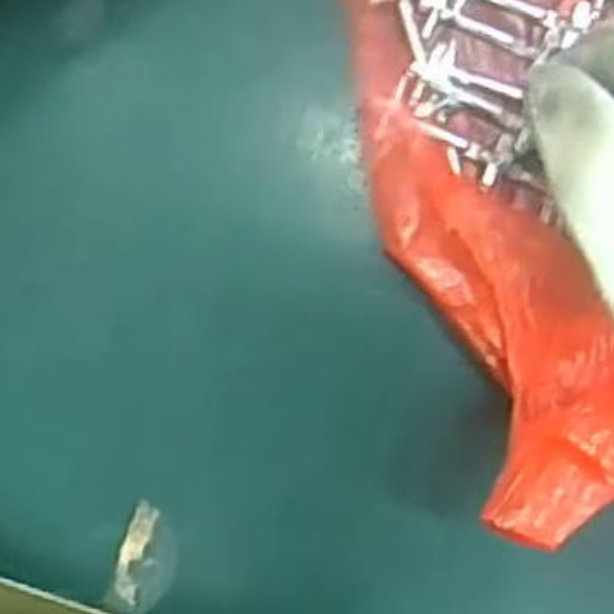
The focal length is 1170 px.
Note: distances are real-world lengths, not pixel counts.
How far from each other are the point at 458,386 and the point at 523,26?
10.2 cm

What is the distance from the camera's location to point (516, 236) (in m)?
0.314

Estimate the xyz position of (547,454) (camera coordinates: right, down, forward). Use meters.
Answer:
(0.058, 0.036, 0.277)

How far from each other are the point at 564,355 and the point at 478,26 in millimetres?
94

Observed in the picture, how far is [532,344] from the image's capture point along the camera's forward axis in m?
0.307

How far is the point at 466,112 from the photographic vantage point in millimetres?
324

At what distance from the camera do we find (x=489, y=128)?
1.059 ft

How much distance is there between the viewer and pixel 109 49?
333 millimetres

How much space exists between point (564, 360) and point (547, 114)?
0.066 m

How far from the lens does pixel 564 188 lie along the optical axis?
274 mm

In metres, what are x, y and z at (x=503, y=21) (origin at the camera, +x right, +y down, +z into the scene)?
(0.054, -0.079, 0.321)

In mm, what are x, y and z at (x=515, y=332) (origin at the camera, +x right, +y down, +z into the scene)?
(55, 7, 307)

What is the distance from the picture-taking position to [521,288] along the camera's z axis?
1.015ft

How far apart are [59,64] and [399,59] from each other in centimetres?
9.6

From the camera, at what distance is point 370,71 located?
0.305 metres

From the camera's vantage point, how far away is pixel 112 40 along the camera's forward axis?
33.3cm

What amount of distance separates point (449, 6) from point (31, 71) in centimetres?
11.8
